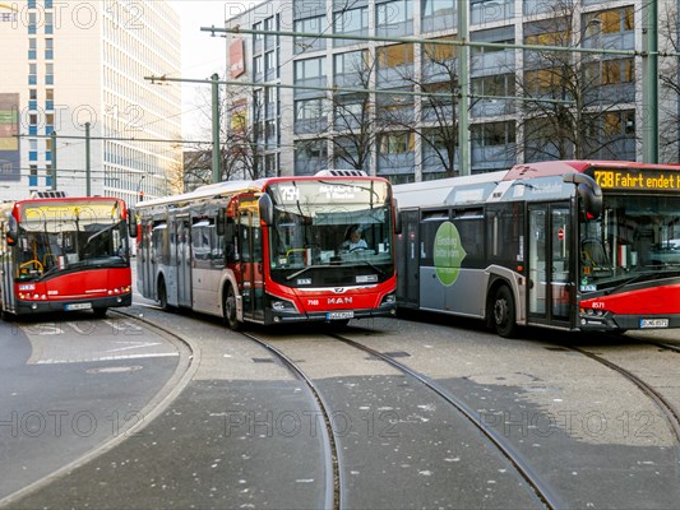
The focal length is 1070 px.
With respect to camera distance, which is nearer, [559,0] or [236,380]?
[236,380]

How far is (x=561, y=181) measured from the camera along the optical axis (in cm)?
1532

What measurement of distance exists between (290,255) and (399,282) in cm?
468

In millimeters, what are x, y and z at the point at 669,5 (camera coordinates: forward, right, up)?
(47090, 14554, 11029)

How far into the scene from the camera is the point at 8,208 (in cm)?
2300

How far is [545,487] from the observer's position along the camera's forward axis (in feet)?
22.5

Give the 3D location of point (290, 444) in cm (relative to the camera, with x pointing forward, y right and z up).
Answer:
(836, -39, -148)

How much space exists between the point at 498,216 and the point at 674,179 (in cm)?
297

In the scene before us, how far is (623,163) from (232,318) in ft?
24.7

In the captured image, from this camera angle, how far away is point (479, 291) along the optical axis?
58.9 feet

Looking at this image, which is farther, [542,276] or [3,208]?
[3,208]

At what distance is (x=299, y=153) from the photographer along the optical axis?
72403mm

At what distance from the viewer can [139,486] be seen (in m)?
7.05

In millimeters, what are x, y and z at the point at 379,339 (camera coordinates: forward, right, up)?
(17073, 633, -1357)

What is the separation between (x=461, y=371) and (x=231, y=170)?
44.9m

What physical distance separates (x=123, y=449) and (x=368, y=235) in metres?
9.99

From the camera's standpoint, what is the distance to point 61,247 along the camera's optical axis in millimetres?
22319

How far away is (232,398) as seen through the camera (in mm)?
10784

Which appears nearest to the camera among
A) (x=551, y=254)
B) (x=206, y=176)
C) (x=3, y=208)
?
(x=551, y=254)

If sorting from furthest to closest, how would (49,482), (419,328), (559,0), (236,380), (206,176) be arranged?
(206,176)
(559,0)
(419,328)
(236,380)
(49,482)

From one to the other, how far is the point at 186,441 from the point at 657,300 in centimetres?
869

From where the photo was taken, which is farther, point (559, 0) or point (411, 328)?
point (559, 0)

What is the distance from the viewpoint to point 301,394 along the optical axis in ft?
36.3
